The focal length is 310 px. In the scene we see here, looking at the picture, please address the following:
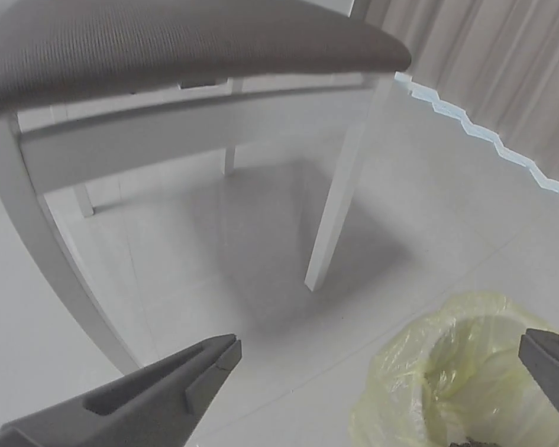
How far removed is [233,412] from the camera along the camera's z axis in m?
0.424

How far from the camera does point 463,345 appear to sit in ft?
0.959

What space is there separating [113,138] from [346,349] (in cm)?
46.2

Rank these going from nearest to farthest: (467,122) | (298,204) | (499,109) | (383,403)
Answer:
1. (383,403)
2. (298,204)
3. (499,109)
4. (467,122)

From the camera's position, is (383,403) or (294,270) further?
(294,270)

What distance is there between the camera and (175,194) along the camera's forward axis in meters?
0.713

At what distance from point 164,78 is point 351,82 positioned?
189 mm

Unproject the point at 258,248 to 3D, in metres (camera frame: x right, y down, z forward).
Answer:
(-0.044, 0.051, 0.637)

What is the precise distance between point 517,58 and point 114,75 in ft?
5.003

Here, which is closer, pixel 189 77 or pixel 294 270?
pixel 189 77

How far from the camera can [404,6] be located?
139.8 centimetres

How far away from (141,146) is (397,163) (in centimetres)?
87.4

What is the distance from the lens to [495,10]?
970mm

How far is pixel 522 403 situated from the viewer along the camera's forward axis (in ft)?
0.939

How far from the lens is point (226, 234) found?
65.0cm

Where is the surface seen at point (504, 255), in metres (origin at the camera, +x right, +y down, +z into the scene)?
(0.599, 0.103, 0.685)

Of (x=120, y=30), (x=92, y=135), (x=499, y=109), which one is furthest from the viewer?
(x=499, y=109)

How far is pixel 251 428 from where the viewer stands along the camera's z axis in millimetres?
408

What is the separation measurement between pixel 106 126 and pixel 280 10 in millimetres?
206

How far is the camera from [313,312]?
0.548 m

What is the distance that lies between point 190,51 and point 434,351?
0.320m

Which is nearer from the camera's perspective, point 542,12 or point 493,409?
point 493,409

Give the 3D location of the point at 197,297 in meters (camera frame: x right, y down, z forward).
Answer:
(-0.146, 0.128, 0.548)
